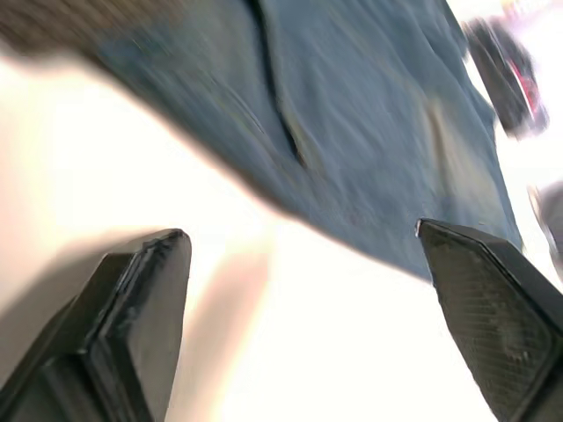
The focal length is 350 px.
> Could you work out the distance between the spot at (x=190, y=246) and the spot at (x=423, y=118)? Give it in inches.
I'd say 11in.
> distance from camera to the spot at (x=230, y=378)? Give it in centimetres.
10cm.
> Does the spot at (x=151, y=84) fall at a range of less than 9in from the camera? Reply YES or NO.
YES
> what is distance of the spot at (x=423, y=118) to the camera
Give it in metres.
About 0.31m.
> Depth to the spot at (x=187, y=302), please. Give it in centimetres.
The camera is 10cm from the spot at (x=187, y=302).
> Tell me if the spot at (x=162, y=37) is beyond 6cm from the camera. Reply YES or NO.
YES
